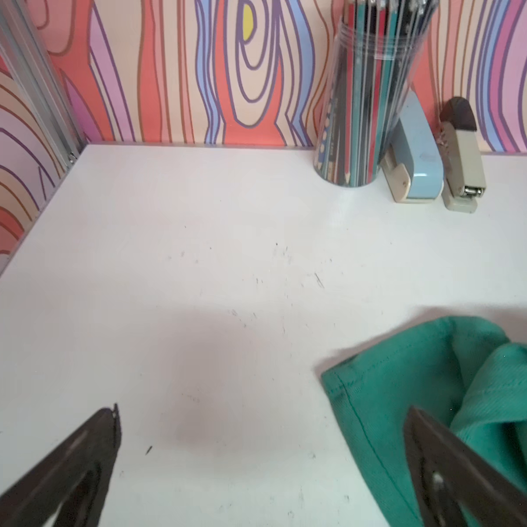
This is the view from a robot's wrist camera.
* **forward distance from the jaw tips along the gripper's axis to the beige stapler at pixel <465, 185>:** 26.1cm
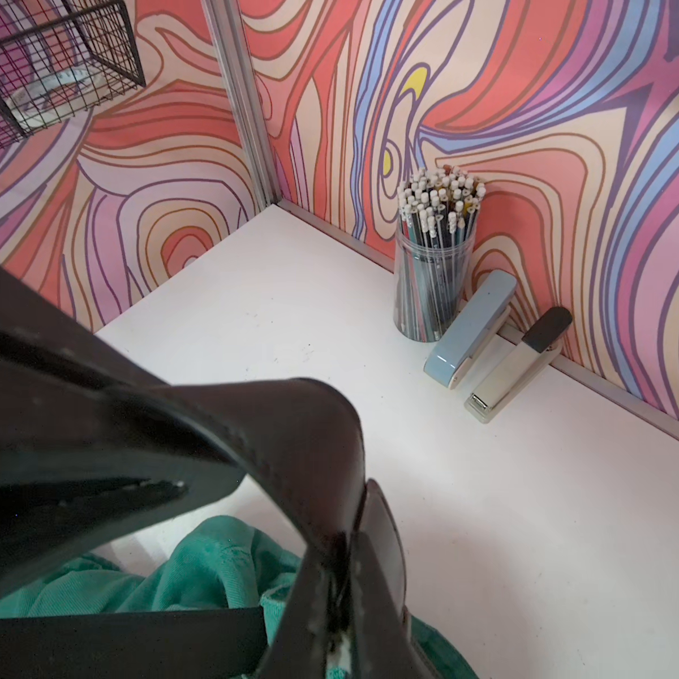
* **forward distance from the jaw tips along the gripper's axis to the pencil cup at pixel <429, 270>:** 34.3cm
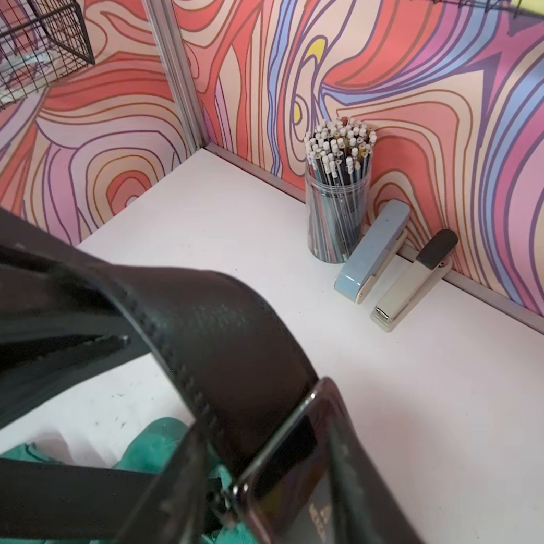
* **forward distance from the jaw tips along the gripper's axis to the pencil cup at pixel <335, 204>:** 36.8cm
